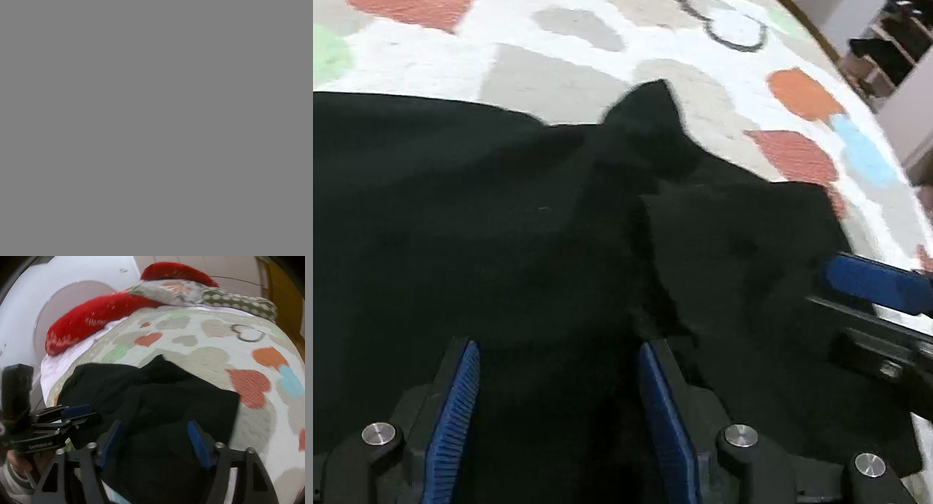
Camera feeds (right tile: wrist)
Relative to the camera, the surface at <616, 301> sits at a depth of 15.2 cm.
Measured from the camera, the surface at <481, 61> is 23.3 cm away.
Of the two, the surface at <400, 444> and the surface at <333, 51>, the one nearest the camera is the surface at <400, 444>.
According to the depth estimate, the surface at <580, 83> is 25.8 cm from the camera.
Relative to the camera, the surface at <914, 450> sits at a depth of 18.8 cm.
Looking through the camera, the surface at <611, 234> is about 16.4 cm away.
